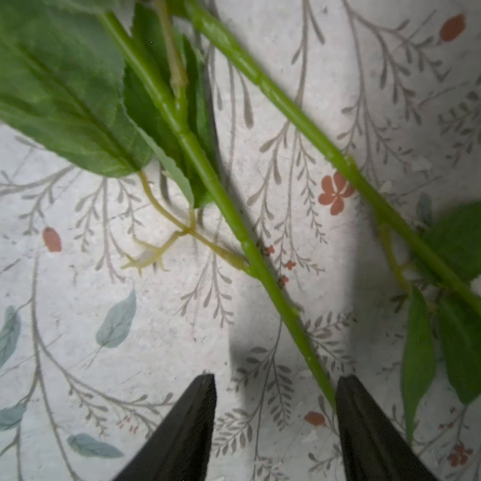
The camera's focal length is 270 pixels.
With respect to the gripper tips, the lateral displacement of the flower stem located at (x=217, y=195) is 2.2 centimetres left.
Looking down the gripper's axis, the fingertips are behind the flower stem located at (x=217, y=195) by 2.3 centimetres.
